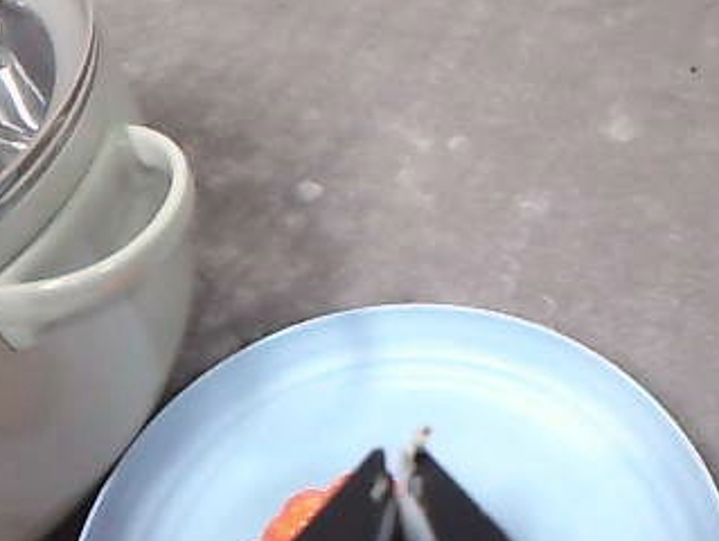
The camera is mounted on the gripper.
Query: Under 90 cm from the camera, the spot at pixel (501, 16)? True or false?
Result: True
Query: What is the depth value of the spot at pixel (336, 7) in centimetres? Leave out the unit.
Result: 55.7
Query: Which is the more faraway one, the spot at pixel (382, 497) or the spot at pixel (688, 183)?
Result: spot at pixel (688, 183)
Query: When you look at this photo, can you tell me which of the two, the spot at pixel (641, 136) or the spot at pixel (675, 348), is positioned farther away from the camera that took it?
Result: spot at pixel (641, 136)
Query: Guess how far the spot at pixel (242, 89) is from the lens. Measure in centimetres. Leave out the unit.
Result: 51.6
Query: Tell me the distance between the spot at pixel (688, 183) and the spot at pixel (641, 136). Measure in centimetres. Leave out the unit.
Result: 3.6
